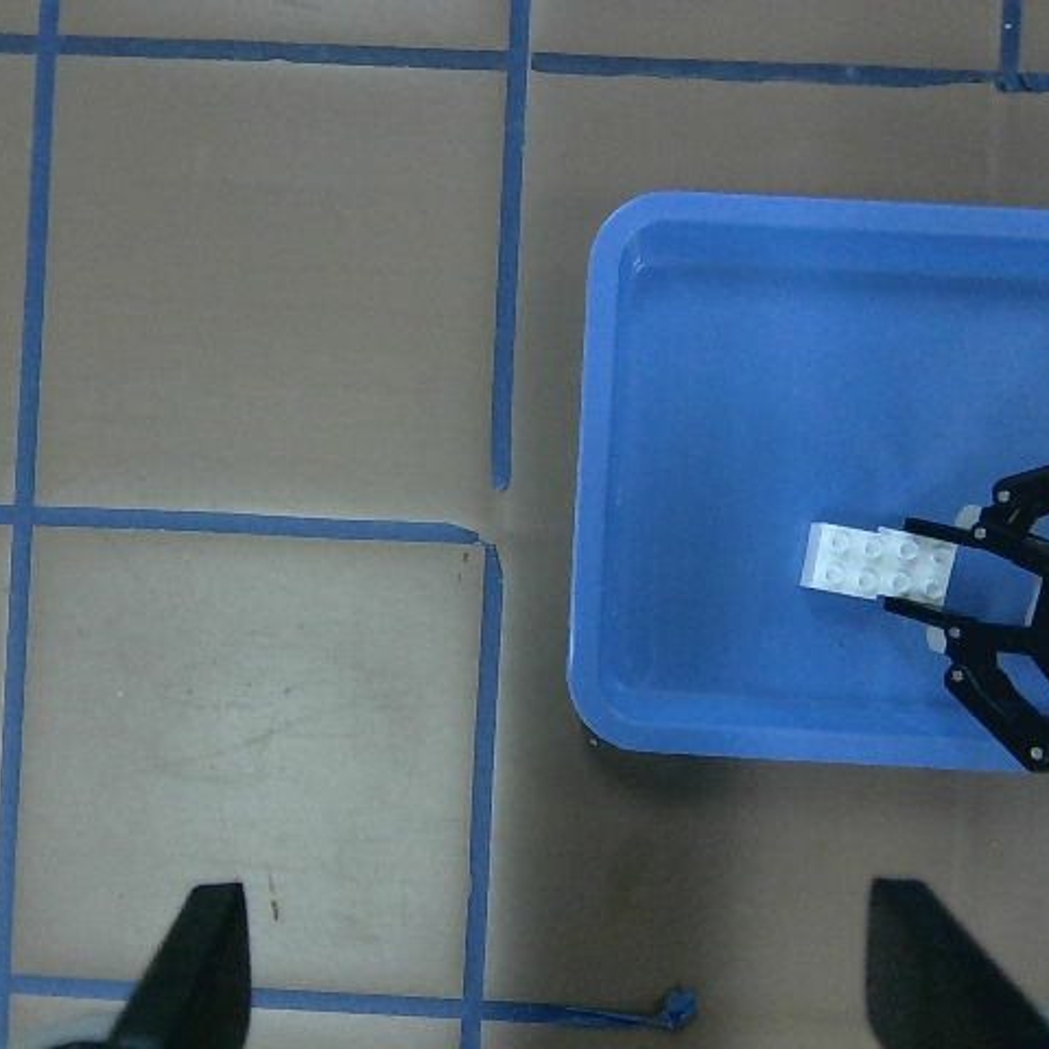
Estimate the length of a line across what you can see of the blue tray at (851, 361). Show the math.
Real size ~ 26.4 cm
Edge pixels: (857, 761), (887, 204)
Size in the image = sqrt((887 - 857)**2 + (761 - 204)**2) = 558 px
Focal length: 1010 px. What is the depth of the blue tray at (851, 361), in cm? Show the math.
Distance = focal length * real size / size in the image = 1010 * 26.4 / 558 = 47.8 cm
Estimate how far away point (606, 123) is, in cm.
51.4
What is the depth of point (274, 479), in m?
0.52
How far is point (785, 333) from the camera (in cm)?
50.9
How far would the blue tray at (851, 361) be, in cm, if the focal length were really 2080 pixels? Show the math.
Distance = focal length * real size / size in the image = 2080 * 26.4 / 558 = 98.4 cm
